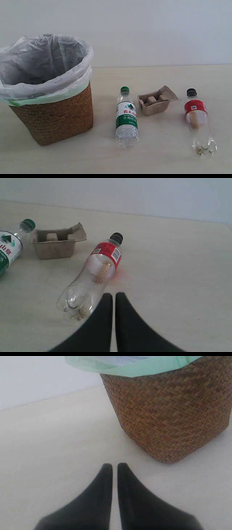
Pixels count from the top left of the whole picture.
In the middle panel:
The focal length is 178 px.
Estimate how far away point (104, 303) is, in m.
0.099
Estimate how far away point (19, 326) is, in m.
0.279
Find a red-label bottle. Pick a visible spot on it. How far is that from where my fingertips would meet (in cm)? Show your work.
Where the fingertips would meet: at (114, 305), depth ≈ 12.0 cm
Red-label bottle: at (95, 274), depth ≈ 32.8 cm
Ahead = object depth − fingertip depth = 32.8 − 12.0 = 20.8 cm
Right of the fingertips ≈ -3.7 cm
Down from the fingertips ≈ -0.2 cm
Total distance = √(ahead² + right² + down²) = √(20.8² + (-3.7)² + (-0.2)²) = 21.1 cm
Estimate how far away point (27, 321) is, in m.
0.287
